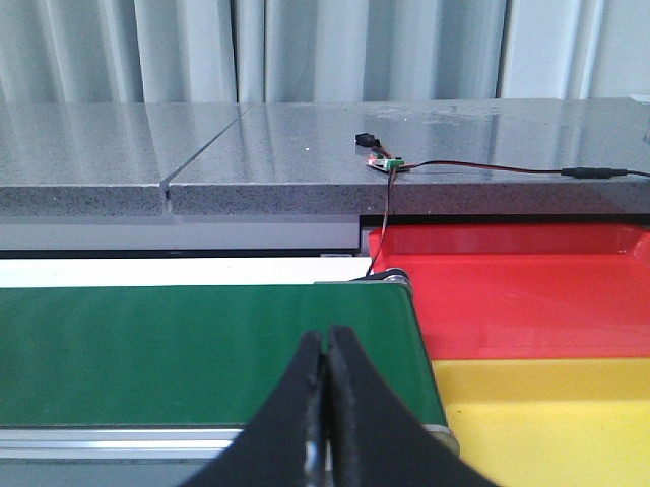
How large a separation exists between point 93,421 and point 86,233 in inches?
15.36

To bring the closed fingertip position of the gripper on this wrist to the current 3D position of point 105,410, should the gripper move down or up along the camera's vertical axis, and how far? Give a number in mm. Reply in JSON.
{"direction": "down", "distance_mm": 67}

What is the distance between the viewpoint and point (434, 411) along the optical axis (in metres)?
0.272

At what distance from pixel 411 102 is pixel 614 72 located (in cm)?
45.6

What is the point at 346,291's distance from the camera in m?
0.391

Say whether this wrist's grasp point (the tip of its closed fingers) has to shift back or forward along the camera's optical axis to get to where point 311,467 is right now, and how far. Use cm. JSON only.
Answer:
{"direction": "back", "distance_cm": 5.1}

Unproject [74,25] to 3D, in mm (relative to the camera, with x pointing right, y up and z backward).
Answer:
(-556, 463, -1134)

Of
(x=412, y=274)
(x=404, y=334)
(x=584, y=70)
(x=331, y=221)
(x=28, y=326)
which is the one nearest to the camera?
(x=404, y=334)

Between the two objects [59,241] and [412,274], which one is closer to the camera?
[412,274]

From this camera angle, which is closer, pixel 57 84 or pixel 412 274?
pixel 412 274

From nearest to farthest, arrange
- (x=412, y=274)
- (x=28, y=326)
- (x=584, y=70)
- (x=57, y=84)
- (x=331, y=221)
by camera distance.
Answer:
(x=28, y=326) < (x=412, y=274) < (x=331, y=221) < (x=584, y=70) < (x=57, y=84)

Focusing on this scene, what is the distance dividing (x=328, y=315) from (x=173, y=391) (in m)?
0.119

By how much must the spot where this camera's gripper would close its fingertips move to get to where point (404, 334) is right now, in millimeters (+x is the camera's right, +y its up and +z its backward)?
(53, -37, -220)

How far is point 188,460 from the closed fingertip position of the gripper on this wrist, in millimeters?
197

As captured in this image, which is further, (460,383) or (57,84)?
(57,84)

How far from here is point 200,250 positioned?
0.623 meters

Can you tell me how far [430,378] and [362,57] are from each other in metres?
0.964

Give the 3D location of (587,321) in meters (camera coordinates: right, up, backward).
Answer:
(0.247, -0.083, -0.469)

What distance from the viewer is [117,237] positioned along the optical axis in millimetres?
614

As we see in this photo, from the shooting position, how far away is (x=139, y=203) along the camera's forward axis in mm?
574

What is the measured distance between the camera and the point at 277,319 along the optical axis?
35.8 centimetres

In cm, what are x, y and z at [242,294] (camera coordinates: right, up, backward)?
(-6.2, -4.9, -39.0)

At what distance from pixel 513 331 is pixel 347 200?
0.730 ft

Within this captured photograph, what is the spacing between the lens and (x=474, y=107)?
1.022 metres

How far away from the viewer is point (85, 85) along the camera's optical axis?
46.90 inches

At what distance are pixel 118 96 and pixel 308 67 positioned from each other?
0.451 metres

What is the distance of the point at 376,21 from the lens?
111.9 cm
